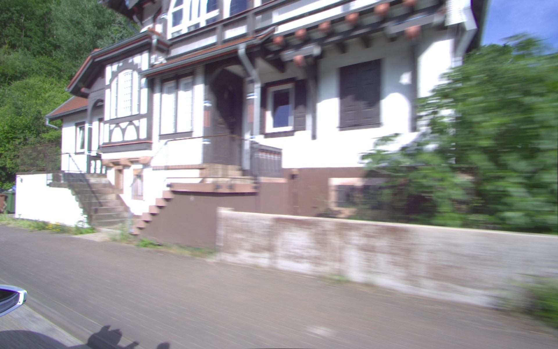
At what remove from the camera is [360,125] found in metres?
6.91

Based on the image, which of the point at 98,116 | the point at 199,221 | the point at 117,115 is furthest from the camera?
the point at 98,116

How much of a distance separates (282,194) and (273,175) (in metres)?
0.59

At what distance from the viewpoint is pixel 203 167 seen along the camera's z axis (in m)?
7.38

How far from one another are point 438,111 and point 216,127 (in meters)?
5.40

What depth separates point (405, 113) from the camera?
20.9 ft

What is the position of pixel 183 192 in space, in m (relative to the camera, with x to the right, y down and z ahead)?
(-2.12, 0.26, 6.32)

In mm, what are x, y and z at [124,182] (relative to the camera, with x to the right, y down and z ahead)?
(-5034, 87, 9282)

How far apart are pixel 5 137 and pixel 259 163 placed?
27444 mm

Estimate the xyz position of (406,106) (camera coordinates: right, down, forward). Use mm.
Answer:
(2834, -1571, 6383)

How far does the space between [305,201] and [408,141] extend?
2.83m

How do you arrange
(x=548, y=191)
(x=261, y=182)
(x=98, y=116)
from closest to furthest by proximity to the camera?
(x=548, y=191)
(x=261, y=182)
(x=98, y=116)

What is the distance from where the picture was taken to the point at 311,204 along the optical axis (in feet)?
24.4

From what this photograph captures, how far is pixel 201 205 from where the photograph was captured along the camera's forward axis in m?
6.03

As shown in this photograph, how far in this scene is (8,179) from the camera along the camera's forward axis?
23647 millimetres

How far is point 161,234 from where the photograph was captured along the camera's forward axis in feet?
22.0

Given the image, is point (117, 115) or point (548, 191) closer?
point (548, 191)

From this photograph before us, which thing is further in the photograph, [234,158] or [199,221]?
[234,158]

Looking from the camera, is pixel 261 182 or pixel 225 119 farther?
pixel 225 119

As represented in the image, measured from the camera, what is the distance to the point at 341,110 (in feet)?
23.5

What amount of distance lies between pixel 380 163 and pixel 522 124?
5.69ft

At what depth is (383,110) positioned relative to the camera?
21.6 ft

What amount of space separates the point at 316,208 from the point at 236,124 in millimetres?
3399
